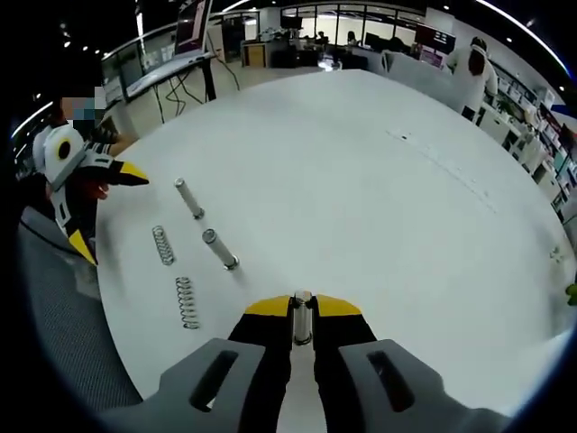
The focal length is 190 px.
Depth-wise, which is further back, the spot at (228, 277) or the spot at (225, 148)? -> The spot at (225, 148)
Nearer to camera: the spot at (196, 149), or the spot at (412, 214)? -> The spot at (412, 214)
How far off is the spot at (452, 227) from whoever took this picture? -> About 20.1 centimetres
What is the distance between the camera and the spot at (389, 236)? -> About 19.8 centimetres
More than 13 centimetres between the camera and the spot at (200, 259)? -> Yes
